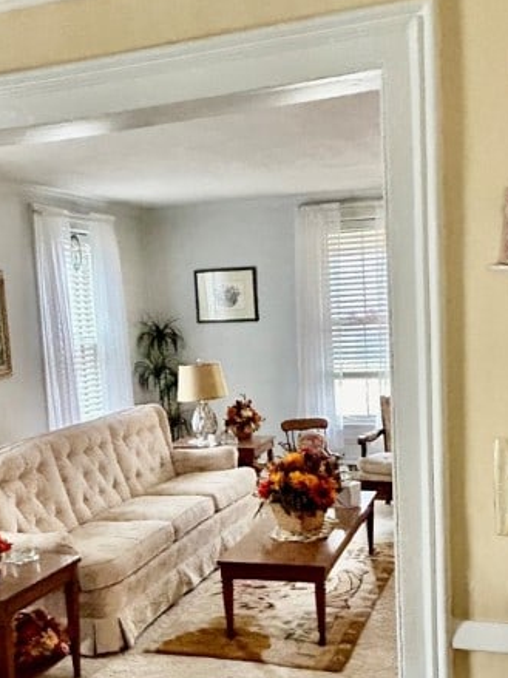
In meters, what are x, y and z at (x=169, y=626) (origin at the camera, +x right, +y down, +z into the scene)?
(-0.46, 1.54, 4.00)

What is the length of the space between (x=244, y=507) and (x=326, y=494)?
63.8 inches

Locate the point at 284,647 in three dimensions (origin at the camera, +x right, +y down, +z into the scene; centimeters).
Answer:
(15, 152, 366)

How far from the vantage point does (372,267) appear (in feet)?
22.3

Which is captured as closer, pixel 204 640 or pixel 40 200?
pixel 204 640

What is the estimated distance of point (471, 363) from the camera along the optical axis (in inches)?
65.5

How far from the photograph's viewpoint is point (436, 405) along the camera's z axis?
1.65 m

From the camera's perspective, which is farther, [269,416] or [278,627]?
[269,416]

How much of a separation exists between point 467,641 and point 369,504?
3.17 metres

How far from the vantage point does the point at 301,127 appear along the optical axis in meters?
4.09

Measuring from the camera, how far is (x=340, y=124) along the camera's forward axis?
4055 millimetres

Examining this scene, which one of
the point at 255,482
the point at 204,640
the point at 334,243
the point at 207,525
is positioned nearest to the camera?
the point at 204,640

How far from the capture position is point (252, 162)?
16.6ft

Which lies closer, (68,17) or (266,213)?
(68,17)

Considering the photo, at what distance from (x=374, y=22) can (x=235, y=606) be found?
343cm

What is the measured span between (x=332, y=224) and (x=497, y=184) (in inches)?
207

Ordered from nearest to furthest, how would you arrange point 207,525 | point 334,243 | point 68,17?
1. point 68,17
2. point 207,525
3. point 334,243

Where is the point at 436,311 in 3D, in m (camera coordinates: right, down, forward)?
(0.39, -0.06, 1.64)

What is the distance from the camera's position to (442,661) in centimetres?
167

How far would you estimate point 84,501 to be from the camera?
4595mm

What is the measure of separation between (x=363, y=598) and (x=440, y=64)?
10.8ft

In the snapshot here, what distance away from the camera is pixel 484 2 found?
1.62 meters

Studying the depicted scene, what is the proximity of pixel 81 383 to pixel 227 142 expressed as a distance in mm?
2450
